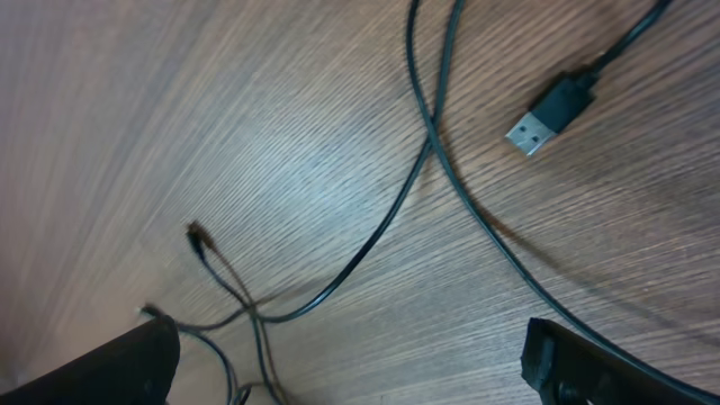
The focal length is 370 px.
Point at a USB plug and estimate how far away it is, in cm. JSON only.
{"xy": [566, 99], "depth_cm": 12.8}
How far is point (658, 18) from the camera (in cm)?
11.6
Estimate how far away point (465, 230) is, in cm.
16.6
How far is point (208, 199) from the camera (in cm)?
24.5
